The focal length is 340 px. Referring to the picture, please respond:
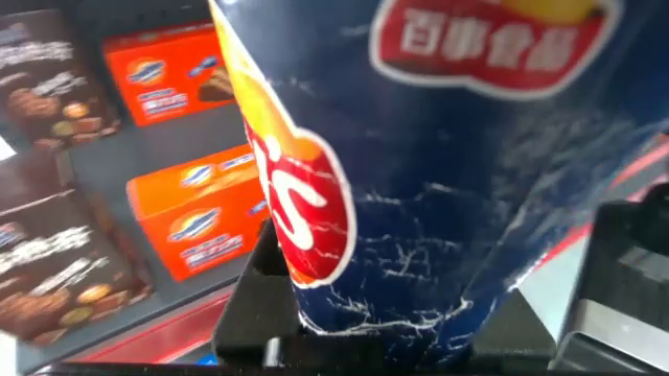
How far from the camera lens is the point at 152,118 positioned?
17.58 inches

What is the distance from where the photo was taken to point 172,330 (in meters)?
0.308

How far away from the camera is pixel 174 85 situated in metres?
0.433

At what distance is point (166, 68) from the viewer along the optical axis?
41.4 centimetres

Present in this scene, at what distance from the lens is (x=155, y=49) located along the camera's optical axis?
0.393 metres

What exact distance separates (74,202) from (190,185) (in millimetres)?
81

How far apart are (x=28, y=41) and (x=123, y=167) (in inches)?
5.65

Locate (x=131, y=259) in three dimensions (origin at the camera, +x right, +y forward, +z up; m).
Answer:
(-0.163, 0.271, -0.055)

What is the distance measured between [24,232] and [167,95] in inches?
11.20

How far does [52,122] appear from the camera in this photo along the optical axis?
0.381 metres

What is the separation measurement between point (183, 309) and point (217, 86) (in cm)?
29.9

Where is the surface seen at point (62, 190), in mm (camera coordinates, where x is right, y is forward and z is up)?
(-156, 194, 0)

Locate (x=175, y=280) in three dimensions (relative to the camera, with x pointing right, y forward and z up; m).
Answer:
(-0.147, 0.313, -0.083)

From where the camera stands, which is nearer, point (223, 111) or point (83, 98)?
point (83, 98)

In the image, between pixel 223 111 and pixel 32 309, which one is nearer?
pixel 32 309

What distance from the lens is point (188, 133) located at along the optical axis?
1.469 ft

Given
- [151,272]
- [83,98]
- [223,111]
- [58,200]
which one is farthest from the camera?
[223,111]

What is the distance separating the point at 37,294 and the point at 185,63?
0.298 meters

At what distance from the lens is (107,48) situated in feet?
1.240

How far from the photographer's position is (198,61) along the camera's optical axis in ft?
1.410

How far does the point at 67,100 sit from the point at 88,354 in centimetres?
27.0

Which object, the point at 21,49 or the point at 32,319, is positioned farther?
the point at 21,49

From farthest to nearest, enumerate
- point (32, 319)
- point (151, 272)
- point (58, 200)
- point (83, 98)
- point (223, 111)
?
1. point (223, 111)
2. point (83, 98)
3. point (151, 272)
4. point (32, 319)
5. point (58, 200)
